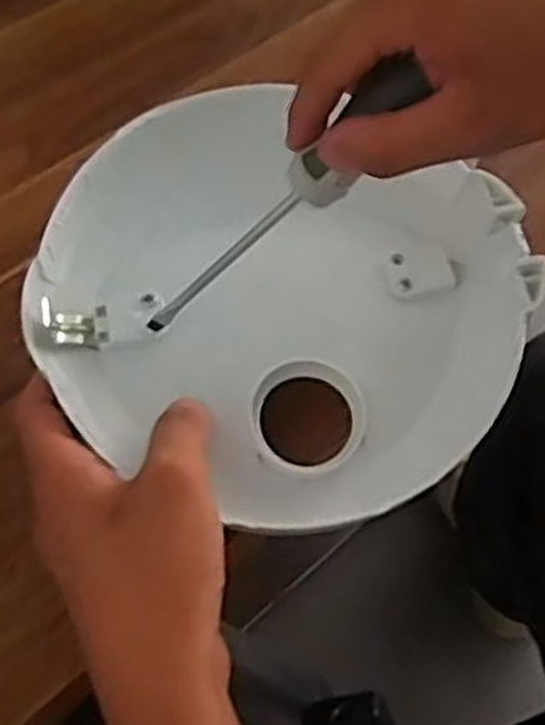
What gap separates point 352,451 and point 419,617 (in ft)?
2.454

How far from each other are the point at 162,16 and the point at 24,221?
6.95 inches

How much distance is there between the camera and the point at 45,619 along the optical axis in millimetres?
357

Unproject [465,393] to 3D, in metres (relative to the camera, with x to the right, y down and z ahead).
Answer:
(0.081, 0.012, 0.365)

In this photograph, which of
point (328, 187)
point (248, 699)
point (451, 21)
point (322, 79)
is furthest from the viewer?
point (248, 699)

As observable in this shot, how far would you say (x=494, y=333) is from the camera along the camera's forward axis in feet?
1.220

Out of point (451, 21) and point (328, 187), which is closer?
point (451, 21)

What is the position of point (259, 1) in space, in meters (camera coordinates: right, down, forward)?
(-0.008, -0.235, 0.527)

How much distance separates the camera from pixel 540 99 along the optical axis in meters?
0.238

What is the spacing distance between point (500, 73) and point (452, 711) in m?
0.910

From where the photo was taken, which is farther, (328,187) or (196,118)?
(196,118)

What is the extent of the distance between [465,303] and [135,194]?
0.525 feet

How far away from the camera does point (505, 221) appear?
1.277 feet

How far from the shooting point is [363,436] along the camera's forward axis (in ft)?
1.211

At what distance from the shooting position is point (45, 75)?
1.637 feet

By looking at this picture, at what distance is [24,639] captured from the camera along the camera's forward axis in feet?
1.160

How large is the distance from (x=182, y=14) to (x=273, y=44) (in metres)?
0.070

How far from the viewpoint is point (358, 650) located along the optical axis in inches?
40.44

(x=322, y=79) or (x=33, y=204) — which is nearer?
(x=322, y=79)

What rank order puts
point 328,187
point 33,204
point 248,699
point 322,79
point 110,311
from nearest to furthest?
1. point 322,79
2. point 328,187
3. point 110,311
4. point 33,204
5. point 248,699

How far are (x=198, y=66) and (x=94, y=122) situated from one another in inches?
2.99

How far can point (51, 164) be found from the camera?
469 mm

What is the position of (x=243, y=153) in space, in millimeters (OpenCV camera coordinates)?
(-14, -102, 404)
